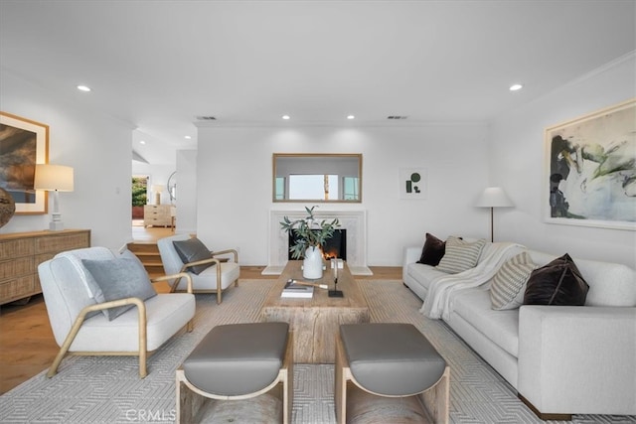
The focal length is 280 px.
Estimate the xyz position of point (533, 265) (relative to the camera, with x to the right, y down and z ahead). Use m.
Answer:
(1.65, 0.41, 2.17)

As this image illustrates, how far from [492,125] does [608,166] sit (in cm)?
234

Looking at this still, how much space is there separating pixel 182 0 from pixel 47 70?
2420 millimetres

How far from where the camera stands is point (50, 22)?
2350 mm

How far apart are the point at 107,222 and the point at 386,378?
5375 mm

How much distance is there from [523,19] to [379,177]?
10.5 feet

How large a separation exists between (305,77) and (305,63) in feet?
1.16

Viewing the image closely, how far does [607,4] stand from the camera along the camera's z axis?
210 centimetres

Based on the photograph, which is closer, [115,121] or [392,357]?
[392,357]

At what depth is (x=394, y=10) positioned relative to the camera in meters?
2.17

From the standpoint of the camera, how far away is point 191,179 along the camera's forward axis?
320 inches

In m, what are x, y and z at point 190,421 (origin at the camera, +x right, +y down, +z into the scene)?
(-0.67, 1.11, 1.49)

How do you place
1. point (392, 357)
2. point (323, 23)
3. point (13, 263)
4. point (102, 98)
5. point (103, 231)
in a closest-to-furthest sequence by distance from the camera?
point (392, 357) → point (323, 23) → point (13, 263) → point (102, 98) → point (103, 231)

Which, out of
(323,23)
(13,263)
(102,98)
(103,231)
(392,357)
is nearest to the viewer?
(392,357)

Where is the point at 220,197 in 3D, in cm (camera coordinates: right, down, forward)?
(-185, -28, 533)

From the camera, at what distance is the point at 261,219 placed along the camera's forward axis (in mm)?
5312

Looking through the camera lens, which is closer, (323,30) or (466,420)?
(466,420)

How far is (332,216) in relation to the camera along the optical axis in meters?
5.30

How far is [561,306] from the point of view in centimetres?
171

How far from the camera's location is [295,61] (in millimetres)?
2951

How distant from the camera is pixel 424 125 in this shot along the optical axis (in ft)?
17.1

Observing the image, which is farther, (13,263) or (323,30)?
(13,263)

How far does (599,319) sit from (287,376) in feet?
5.57
